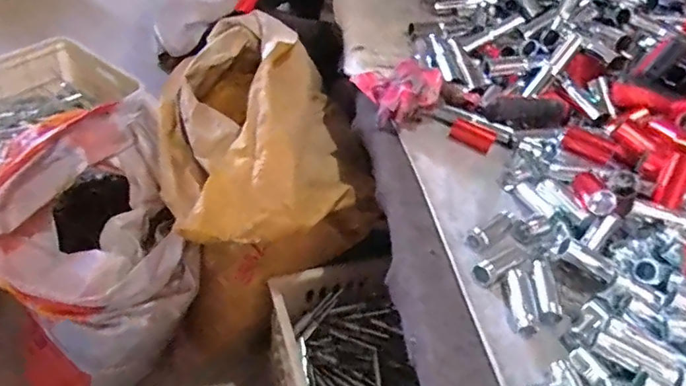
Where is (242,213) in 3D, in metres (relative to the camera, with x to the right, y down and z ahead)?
(-0.144, 0.030, 0.706)

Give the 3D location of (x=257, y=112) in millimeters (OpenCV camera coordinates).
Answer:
(-128, -120, 740)

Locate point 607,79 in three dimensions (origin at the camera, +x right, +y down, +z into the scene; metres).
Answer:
(0.390, -0.168, 0.777)

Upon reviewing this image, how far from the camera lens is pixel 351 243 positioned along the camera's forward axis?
907 mm

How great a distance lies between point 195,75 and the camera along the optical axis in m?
0.847

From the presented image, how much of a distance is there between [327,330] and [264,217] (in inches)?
13.38

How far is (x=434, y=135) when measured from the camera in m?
0.767

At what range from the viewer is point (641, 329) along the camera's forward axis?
0.523 m

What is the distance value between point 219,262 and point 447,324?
1.632ft

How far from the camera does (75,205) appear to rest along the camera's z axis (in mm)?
1067

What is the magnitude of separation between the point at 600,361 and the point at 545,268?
0.120m

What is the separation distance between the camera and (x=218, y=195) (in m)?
0.702

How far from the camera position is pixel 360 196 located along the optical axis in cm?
85.1

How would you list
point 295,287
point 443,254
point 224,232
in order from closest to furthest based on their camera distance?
point 443,254
point 224,232
point 295,287

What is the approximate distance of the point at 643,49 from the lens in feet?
2.787

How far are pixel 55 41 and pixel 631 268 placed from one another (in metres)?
1.381

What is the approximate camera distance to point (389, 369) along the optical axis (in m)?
0.917

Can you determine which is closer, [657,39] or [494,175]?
[494,175]

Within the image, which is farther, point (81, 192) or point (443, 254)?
point (81, 192)

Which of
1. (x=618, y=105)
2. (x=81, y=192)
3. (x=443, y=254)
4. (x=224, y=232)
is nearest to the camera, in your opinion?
(x=443, y=254)

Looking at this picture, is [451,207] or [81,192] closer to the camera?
[451,207]

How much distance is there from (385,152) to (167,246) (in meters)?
0.403

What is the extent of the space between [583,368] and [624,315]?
80 millimetres
